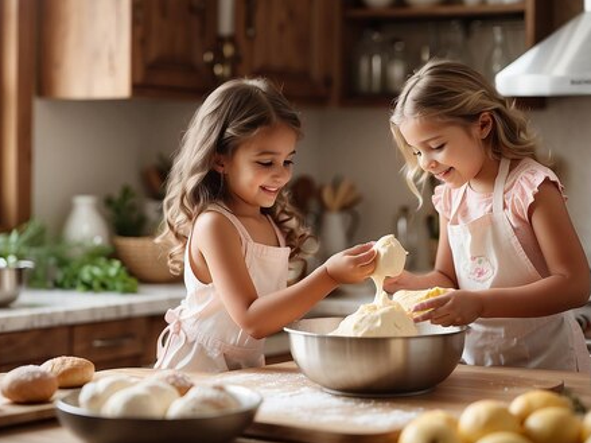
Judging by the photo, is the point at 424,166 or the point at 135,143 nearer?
the point at 424,166

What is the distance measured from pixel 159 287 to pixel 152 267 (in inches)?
3.6

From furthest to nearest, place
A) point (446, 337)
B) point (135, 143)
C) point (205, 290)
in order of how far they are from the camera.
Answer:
point (135, 143) → point (205, 290) → point (446, 337)

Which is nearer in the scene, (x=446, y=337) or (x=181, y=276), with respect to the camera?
(x=446, y=337)

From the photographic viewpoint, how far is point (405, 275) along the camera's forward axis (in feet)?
8.89

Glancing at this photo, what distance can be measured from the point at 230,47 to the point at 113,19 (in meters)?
0.48

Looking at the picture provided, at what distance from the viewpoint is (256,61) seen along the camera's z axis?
445 centimetres

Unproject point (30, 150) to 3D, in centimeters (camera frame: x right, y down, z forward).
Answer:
(-92, -25, 430)

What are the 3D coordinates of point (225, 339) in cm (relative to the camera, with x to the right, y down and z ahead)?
(-15, 25, 263)

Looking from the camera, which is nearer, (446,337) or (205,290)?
(446,337)

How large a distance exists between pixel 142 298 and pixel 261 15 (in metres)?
1.22

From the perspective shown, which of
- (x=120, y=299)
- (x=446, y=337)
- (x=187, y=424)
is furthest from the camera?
(x=120, y=299)

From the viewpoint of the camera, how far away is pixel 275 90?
276 centimetres

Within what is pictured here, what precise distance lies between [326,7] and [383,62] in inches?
12.0

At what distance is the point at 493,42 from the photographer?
466cm

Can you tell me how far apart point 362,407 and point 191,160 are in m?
0.89

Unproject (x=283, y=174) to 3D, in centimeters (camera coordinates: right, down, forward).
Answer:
(-3, -10, 265)

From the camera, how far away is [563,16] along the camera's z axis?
14.8 ft

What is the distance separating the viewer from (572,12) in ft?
14.7

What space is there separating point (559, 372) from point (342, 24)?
2647 mm

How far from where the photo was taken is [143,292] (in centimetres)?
404

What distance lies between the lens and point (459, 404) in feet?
6.70

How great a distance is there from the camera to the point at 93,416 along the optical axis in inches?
66.6
